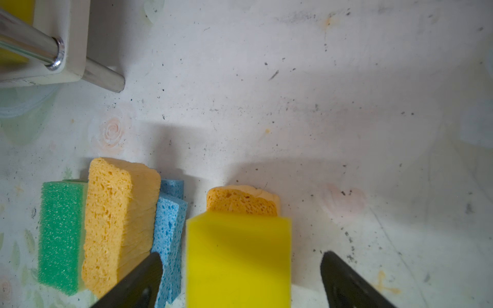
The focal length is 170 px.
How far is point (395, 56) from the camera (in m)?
0.136
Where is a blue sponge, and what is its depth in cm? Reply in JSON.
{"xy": [172, 207], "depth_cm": 16.3}
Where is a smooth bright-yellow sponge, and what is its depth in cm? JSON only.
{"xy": [238, 246], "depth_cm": 10.8}
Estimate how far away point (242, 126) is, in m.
0.175
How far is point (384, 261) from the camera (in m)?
0.135
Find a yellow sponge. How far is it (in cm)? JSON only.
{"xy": [124, 185], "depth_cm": 14.2}
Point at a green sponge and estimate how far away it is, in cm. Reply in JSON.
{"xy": [62, 232], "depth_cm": 19.7}
